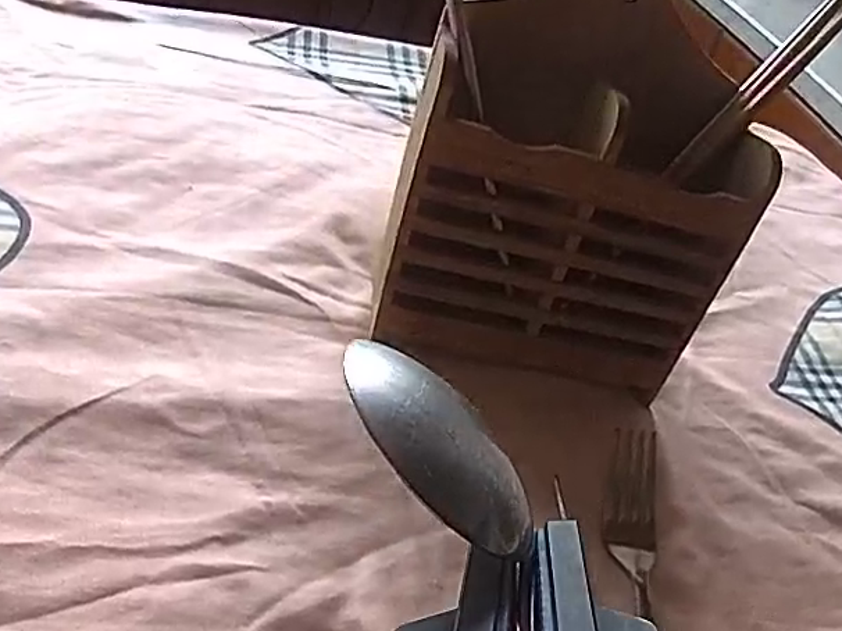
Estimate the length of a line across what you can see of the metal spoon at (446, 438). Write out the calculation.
Actual span ~ 1.3 cm
Endpoints: (398, 474), (477, 416)
Apparent span = sqrt((477 - 398)**2 + (474 - 416)**2) = 98 px
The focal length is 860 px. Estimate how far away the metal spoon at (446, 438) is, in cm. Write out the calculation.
Distance from the camera = focal length * actual span / apparent span = 860 * 1.3 / 98 = 11.4 cm
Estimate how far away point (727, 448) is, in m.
0.403
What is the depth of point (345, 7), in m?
1.358
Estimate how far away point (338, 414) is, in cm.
33.4
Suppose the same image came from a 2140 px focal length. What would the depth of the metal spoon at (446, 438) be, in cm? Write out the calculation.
Distance from the camera = focal length * actual span / apparent span = 2140 * 1.3 / 98 = 28.4 cm
